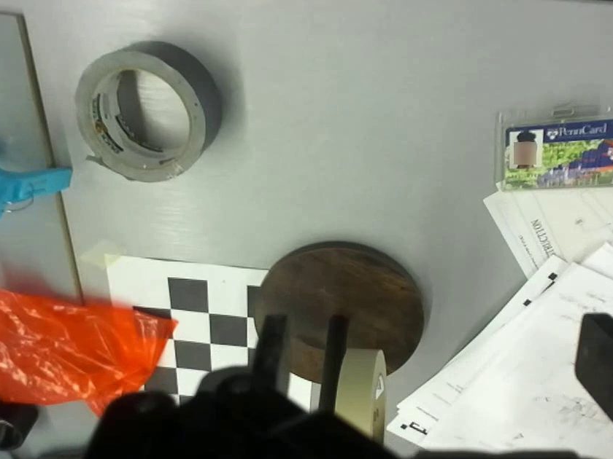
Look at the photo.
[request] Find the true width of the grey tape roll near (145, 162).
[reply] Something like 11.4 cm.
